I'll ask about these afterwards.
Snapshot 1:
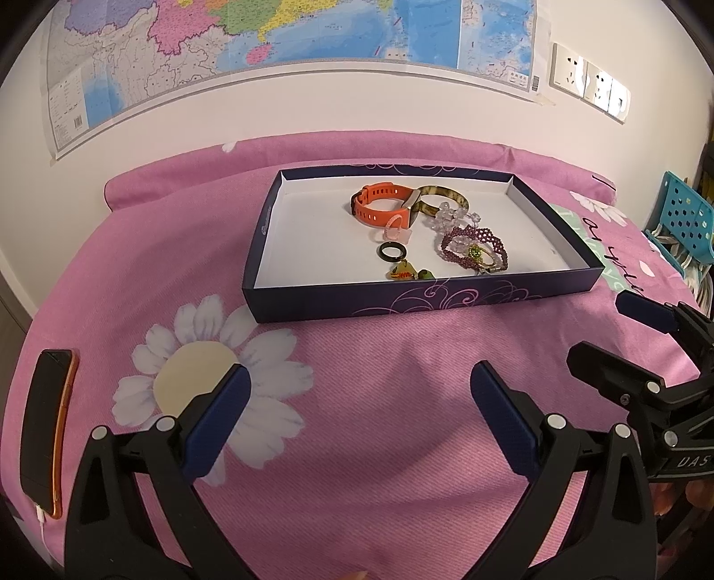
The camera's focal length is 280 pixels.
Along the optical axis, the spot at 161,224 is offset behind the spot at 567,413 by 13 centimeters.
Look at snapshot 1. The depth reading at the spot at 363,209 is 24 centimeters.
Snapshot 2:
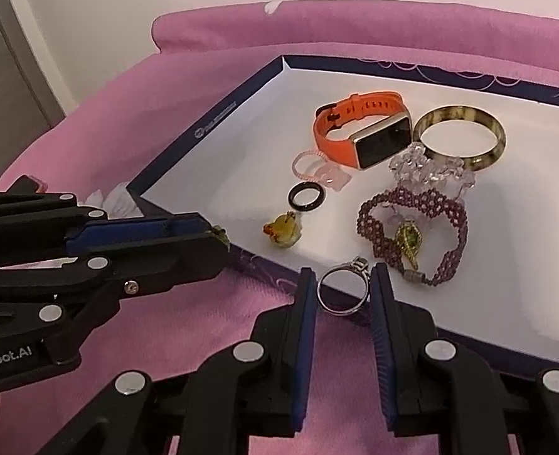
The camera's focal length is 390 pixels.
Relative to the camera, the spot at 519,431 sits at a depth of 6 centimeters.
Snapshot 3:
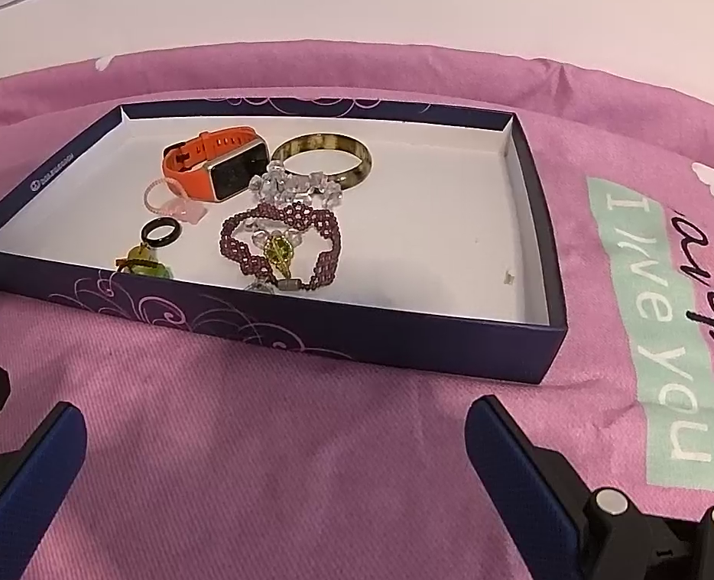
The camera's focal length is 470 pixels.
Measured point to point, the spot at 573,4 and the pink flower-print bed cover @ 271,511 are 40 centimeters apart.
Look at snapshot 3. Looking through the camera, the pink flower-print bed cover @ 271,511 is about 14 centimeters away.
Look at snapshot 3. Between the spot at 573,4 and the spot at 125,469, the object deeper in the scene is the spot at 573,4.
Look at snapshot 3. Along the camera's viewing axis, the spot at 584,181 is 27 centimeters out.
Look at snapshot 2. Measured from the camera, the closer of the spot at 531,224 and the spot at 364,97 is the spot at 531,224.
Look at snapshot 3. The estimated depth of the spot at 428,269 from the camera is 22 centimeters.
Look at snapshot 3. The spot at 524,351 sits 16 centimeters from the camera.
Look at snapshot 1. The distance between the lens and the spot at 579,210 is 31 centimeters.
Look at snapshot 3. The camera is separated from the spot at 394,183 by 27 centimeters.
